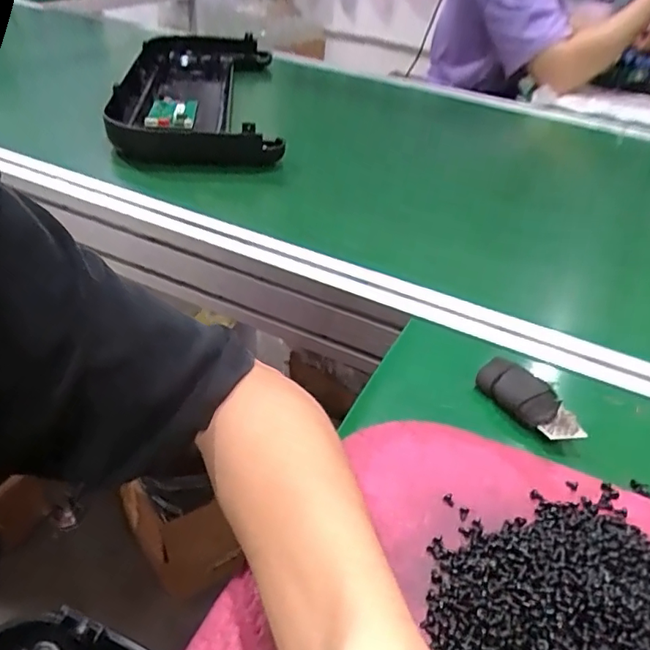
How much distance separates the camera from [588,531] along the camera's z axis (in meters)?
0.269

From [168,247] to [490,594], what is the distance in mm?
416

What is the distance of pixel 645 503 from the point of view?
297mm

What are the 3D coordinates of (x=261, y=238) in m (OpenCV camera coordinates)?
(-0.060, -0.083, 0.514)

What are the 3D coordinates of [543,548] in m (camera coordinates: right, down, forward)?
(0.105, 0.108, 0.260)

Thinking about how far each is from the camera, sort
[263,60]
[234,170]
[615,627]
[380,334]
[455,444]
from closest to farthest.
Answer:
[615,627], [455,444], [380,334], [234,170], [263,60]

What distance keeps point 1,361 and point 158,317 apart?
7.6 centimetres

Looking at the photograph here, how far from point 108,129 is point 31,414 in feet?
1.576

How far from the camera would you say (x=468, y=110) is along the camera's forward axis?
848 millimetres

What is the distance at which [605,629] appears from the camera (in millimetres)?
225

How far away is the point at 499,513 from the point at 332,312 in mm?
241

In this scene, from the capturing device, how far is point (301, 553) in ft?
0.612

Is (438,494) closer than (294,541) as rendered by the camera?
No

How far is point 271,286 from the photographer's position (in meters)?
0.500

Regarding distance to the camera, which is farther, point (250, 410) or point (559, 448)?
point (559, 448)

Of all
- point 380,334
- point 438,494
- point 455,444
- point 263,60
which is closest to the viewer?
point 438,494

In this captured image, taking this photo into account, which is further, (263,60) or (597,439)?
(263,60)

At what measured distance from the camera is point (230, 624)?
0.233 m

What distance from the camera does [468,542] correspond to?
0.884 feet

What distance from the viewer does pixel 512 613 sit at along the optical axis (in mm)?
234

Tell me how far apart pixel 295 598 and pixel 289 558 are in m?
0.014

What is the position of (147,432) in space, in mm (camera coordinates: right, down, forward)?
(-88, 54, 268)

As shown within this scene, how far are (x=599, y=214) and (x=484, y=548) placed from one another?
83.9 cm
